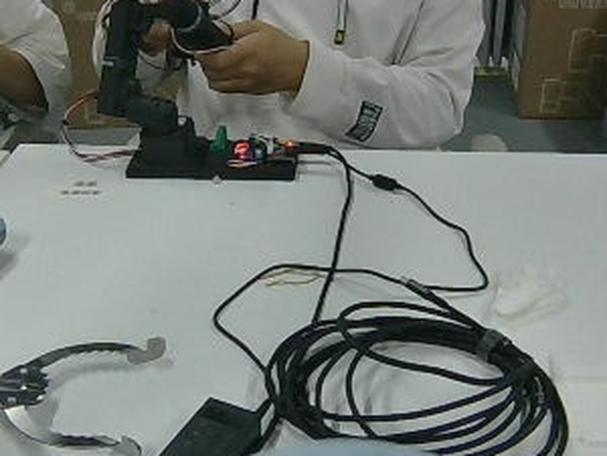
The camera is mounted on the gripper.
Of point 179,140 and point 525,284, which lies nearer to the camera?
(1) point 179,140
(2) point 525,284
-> 2
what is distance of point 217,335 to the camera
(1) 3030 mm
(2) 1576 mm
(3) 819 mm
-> 3
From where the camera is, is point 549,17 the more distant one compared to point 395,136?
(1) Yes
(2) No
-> 1
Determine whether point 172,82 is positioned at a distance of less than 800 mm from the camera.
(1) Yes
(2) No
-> 2
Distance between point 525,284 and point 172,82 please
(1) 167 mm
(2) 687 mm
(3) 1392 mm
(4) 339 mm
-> 2
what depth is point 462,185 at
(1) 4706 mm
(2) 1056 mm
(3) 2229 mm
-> 2
